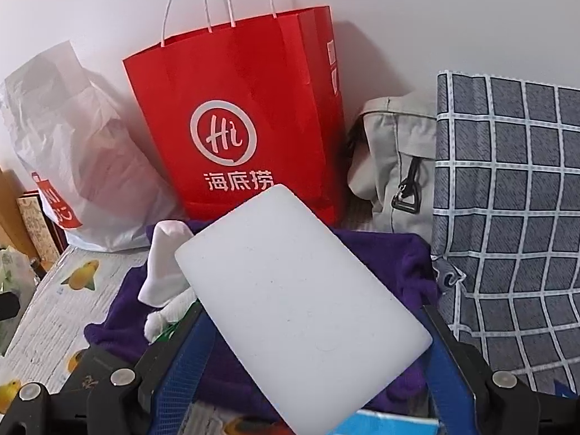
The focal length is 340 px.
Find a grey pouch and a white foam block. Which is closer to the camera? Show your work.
Grey pouch: at (394, 131), depth: about 35.3 cm
White foam block: at (320, 335), depth: about 9.4 cm
Depths: 9.4 < 35.3
Closer to the camera: white foam block
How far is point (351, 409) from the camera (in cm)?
8.4
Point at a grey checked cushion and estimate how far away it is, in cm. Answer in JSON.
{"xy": [543, 187], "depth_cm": 27.0}
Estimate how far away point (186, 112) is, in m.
0.367
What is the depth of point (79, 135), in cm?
35.3
